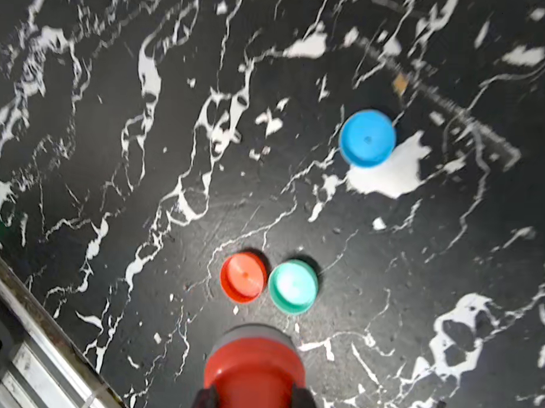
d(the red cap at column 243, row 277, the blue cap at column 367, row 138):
0.099 metres.
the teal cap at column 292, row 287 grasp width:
0.028 metres.
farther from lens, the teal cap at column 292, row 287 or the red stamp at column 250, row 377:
The teal cap.
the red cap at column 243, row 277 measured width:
0.029 metres.
